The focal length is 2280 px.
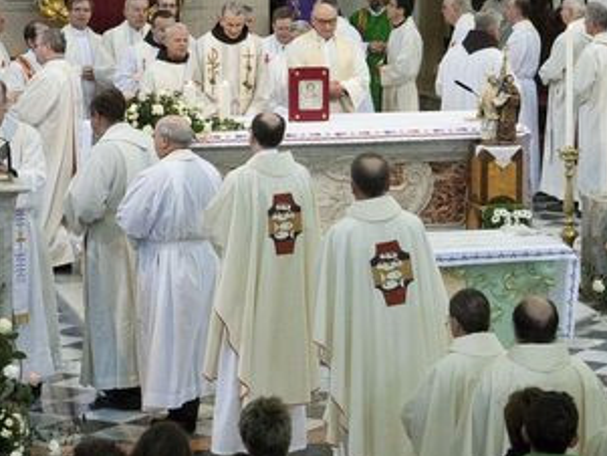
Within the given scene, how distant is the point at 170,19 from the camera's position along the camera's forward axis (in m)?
15.5

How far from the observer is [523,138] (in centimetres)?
1327

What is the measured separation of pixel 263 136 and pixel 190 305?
3.73 feet

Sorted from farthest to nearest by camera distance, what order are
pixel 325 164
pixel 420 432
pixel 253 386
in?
pixel 325 164, pixel 253 386, pixel 420 432

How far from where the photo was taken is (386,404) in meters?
9.13

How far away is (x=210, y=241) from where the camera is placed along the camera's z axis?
1034cm

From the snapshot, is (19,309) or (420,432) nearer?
(420,432)

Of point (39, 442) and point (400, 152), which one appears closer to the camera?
point (39, 442)

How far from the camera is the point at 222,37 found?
14821 mm

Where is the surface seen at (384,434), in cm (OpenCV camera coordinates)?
(32, 82, 909)

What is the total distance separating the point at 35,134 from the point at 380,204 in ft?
8.42

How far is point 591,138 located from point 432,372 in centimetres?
878

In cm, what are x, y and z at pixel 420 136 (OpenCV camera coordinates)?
(68, -53, 1323)

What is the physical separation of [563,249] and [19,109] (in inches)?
182

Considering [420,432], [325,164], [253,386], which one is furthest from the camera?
[325,164]

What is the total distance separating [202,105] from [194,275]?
3.46 m

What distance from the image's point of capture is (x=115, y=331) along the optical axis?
35.9 feet

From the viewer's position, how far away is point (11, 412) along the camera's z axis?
9.80 metres

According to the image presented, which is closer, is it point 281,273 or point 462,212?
point 281,273

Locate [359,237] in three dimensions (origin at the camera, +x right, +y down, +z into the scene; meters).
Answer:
(0.22, 0.04, 9.05)

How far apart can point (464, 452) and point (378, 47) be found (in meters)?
10.4

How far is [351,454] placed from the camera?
29.9ft

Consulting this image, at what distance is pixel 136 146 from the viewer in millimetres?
10735
